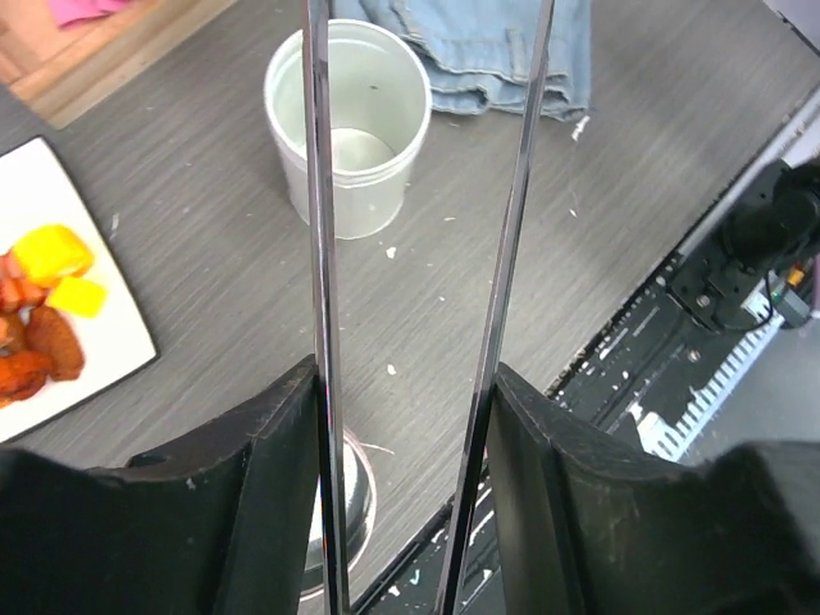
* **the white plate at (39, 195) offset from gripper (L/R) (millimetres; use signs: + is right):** -306
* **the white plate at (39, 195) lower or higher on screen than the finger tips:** higher
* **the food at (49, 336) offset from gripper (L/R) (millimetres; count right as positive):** -280
